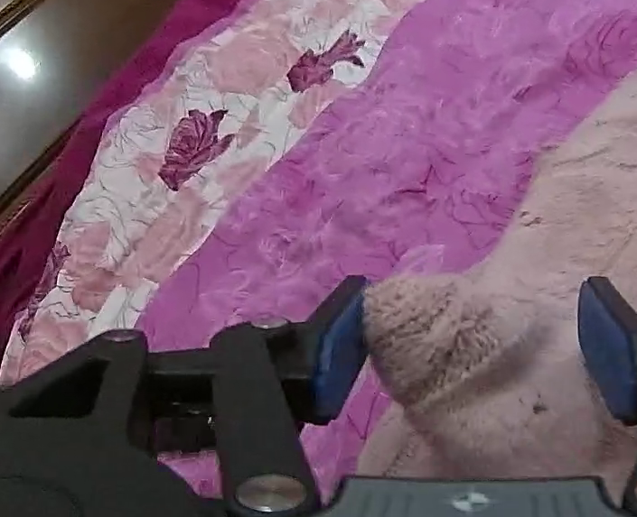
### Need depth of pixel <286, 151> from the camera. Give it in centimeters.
Estimated at 55.3 centimeters.

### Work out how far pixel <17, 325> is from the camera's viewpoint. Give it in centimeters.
65.0 centimeters.

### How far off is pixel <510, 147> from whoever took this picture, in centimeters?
I'd say 35.4 centimeters.

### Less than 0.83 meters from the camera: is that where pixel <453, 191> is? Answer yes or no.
Yes

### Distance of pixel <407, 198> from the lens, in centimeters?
Roughly 39.3 centimeters from the viewpoint.

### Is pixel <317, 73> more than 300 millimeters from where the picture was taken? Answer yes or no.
Yes

